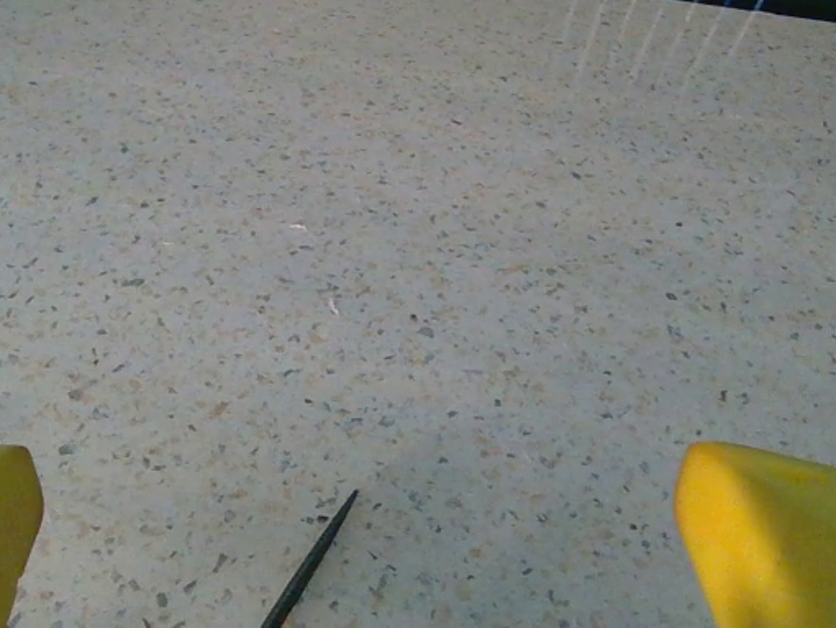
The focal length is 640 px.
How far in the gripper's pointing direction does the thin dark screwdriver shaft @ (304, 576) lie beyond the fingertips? 3.7 cm ahead.
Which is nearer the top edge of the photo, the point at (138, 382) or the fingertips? The point at (138, 382) is closer to the top edge than the fingertips.
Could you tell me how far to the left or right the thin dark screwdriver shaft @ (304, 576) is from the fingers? Roughly 1.2 cm to the left.
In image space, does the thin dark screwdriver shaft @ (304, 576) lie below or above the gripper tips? The thin dark screwdriver shaft @ (304, 576) appears below the gripper tips in the image.
